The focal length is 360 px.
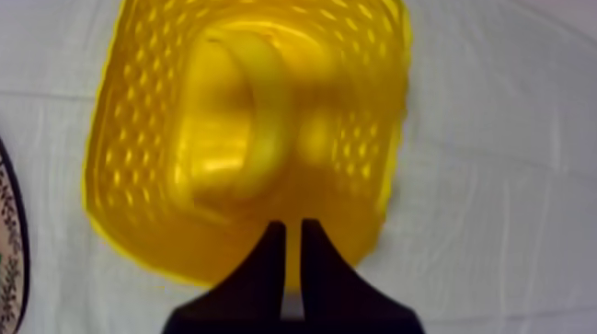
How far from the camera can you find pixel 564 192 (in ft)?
1.073

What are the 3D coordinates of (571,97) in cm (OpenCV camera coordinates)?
(32.7, -8.4, 33.1)

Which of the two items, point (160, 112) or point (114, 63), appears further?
point (160, 112)

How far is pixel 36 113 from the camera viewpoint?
0.271 metres

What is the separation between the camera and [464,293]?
0.311 metres

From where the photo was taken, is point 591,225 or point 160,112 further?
point 591,225

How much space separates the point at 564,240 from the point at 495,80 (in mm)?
206

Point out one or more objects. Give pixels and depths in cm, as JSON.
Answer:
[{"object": "yellow perforated basket", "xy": [127, 176], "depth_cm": 22.6}, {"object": "yellow toy banana", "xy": [264, 121], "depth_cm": 28.7}]

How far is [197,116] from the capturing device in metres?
0.283

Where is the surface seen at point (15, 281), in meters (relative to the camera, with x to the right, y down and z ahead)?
(-0.277, 0.111, 0.255)

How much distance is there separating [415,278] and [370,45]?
0.208 metres

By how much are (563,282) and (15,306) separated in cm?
60.5

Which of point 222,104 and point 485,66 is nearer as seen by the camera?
point 222,104

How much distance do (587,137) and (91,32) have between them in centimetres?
56.0

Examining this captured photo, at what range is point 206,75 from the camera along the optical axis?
0.930 feet

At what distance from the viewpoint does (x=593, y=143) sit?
1.097 ft

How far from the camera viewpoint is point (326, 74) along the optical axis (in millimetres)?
291

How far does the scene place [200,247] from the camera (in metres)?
0.237
